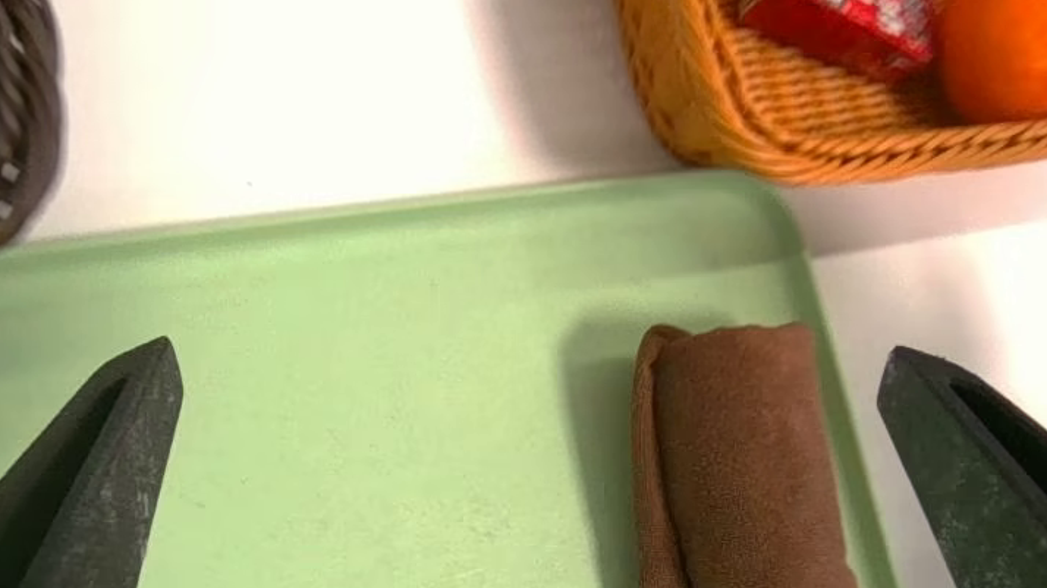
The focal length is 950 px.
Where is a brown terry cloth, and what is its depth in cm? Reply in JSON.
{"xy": [747, 581], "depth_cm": 32.0}
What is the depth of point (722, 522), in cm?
32.4
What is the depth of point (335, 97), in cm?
37.0
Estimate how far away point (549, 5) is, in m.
0.41
